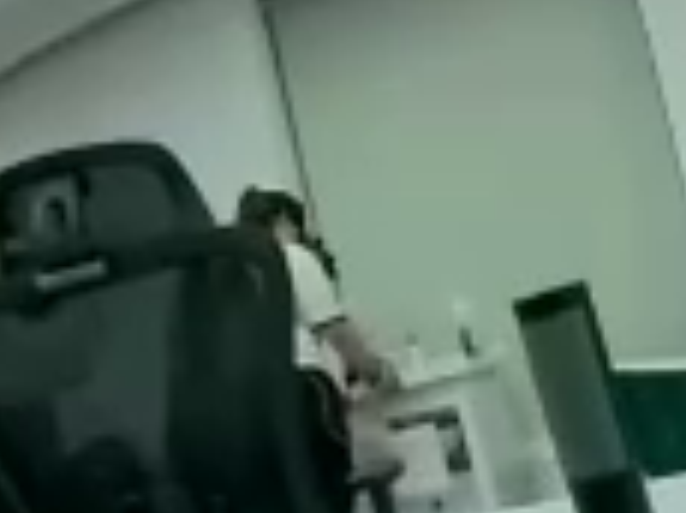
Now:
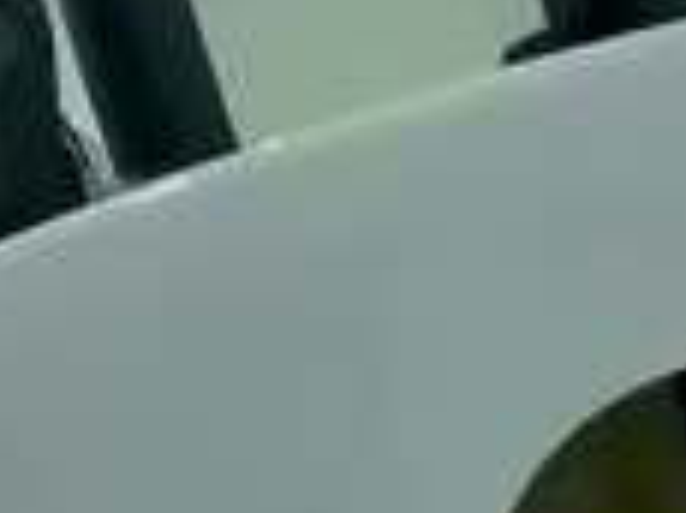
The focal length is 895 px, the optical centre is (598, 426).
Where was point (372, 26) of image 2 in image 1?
[511, 186]
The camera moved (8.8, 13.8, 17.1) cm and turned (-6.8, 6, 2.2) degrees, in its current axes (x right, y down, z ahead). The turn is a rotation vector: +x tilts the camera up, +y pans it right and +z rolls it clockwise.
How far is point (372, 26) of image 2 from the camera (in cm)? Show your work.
In image 1: (511, 186)
Lens distortion: too large to triangulate
Estimated depth ≈ 300.7 cm
